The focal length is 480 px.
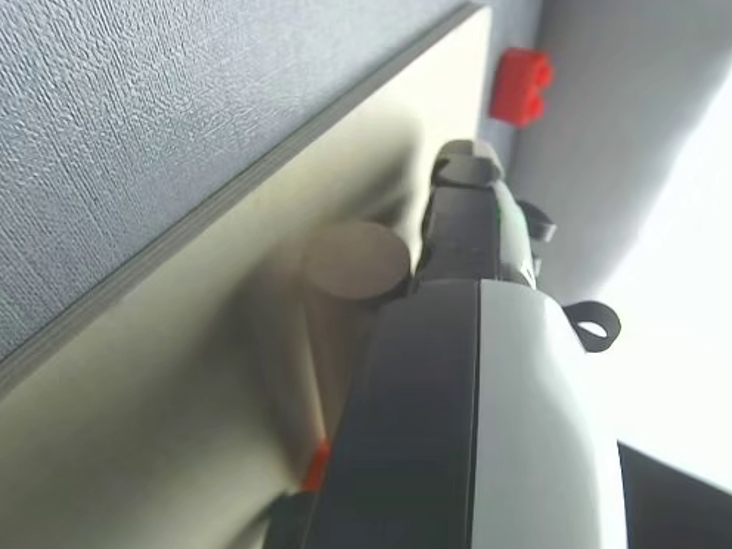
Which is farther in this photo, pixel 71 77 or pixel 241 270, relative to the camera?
pixel 241 270

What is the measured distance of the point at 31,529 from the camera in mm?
87

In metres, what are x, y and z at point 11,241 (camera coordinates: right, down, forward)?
(-0.053, -0.005, 0.075)

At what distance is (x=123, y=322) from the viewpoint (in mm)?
92

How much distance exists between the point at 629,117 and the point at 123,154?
27.3 cm

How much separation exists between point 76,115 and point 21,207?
0.052 feet

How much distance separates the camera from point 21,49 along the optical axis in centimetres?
6.9

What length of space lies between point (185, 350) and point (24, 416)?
3.3 centimetres

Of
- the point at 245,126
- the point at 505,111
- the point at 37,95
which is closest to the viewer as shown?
the point at 37,95

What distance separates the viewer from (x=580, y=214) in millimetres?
322

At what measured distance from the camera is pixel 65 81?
0.246ft

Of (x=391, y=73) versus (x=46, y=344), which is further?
(x=391, y=73)

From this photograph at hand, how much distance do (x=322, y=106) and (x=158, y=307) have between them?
0.216 ft

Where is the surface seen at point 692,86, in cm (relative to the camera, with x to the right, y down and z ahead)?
(16.9, -9.7, 25.4)

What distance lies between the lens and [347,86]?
13.6cm

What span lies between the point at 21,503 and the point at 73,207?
0.174 feet

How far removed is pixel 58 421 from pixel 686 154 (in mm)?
317

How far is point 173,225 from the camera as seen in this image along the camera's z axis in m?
0.101

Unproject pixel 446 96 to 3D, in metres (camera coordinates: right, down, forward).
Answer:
(0.029, -0.063, 0.181)

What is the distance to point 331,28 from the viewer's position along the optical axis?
0.401 ft

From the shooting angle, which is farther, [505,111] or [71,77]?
[505,111]

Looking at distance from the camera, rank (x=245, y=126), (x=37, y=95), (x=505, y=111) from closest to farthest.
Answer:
(x=37, y=95), (x=245, y=126), (x=505, y=111)

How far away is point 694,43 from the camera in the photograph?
244 millimetres
